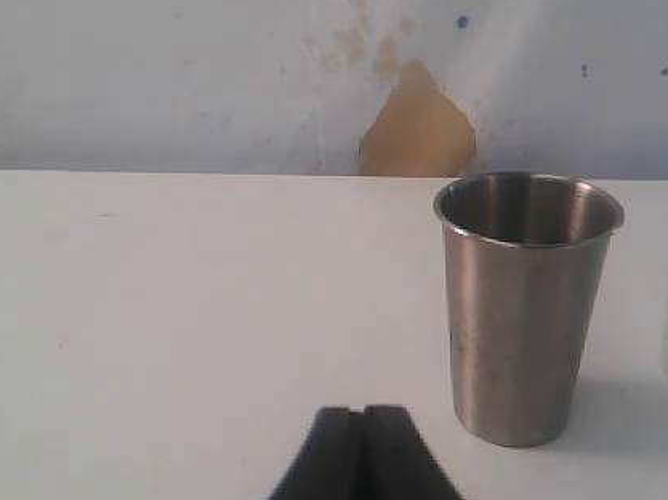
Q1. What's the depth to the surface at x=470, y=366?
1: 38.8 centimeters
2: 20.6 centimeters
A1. 1

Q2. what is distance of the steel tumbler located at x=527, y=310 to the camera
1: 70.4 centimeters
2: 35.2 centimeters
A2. 2

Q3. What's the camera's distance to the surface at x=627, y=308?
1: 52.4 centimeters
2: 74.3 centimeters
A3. 1

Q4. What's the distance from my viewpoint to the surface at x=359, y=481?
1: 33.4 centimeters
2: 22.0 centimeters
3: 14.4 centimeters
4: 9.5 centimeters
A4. 4

